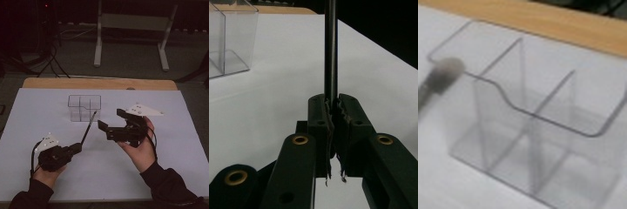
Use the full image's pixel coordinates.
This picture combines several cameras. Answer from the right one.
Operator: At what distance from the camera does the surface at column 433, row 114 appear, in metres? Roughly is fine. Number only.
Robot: 0.41
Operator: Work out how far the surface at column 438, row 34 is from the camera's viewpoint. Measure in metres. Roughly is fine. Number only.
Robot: 0.52
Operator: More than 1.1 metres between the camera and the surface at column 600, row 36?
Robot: No
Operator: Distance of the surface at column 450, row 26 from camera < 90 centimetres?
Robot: Yes
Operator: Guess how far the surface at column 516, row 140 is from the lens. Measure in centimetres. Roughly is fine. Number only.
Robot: 30
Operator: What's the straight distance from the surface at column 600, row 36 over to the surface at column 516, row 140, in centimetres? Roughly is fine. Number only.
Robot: 27
